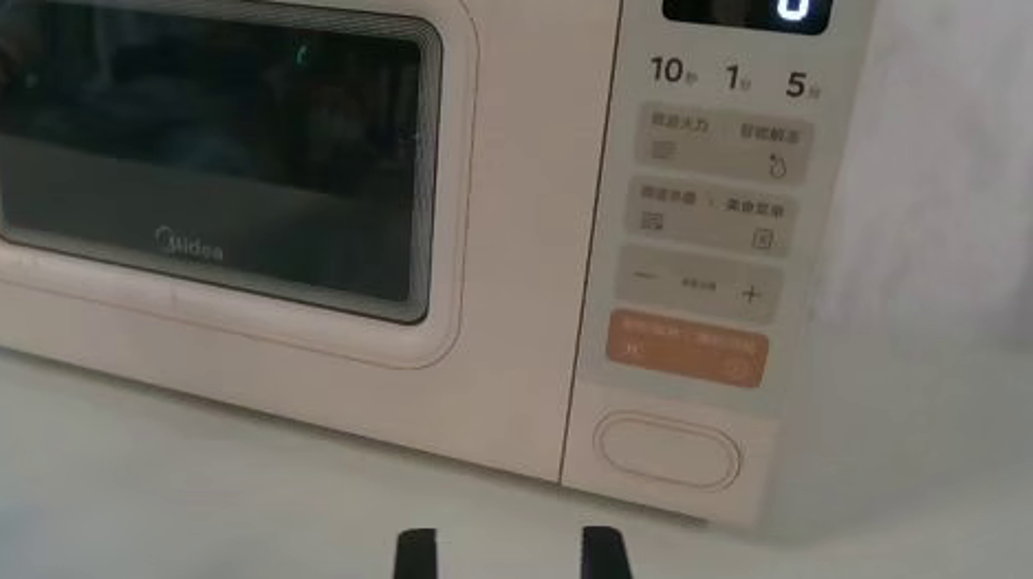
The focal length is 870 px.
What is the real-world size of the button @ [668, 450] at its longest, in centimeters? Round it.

~6 centimeters

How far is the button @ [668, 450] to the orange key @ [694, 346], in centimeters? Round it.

~5 centimeters

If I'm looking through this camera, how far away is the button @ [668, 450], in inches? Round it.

~13 inches

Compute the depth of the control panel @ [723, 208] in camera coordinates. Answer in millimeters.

~302 millimeters

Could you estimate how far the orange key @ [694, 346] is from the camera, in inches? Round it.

~13 inches

